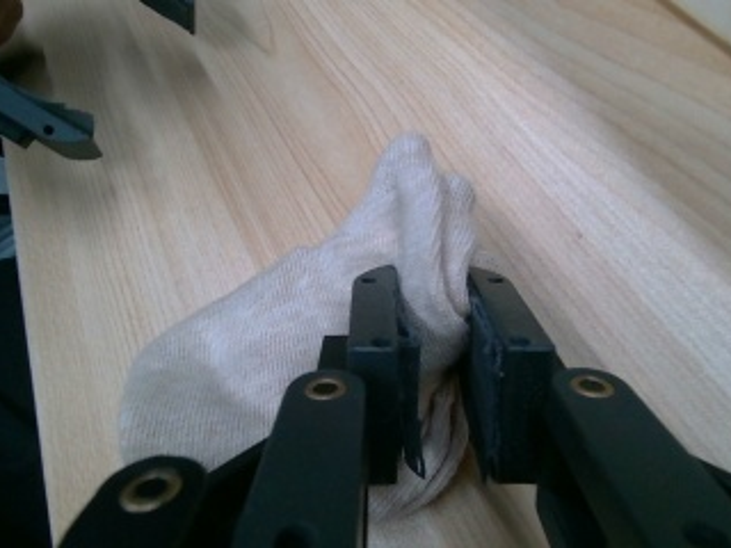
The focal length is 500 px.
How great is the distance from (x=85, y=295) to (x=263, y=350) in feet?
0.35

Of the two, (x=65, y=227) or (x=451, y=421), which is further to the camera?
(x=65, y=227)

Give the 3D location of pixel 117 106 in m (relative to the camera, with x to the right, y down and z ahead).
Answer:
(-0.106, -0.072, 0.217)

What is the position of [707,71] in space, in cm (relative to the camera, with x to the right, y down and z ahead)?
(9.2, -5.4, 12.9)

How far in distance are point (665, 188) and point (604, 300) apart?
0.03m

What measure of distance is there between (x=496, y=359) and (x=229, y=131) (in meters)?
0.15

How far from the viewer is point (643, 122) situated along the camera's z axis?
12.9 centimetres

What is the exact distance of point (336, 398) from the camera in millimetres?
62

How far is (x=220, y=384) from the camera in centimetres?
9.8

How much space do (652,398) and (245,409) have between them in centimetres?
8.3

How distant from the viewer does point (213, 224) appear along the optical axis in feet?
0.55

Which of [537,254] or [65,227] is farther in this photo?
[65,227]

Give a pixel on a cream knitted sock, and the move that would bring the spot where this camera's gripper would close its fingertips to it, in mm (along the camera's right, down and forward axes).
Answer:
(279, 318), offset (-31, 2, -11)

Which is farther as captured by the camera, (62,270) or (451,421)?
(62,270)

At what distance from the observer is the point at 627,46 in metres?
0.14

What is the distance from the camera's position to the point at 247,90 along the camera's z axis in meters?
0.19

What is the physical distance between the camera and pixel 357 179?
0.506 feet

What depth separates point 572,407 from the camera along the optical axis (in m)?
0.06
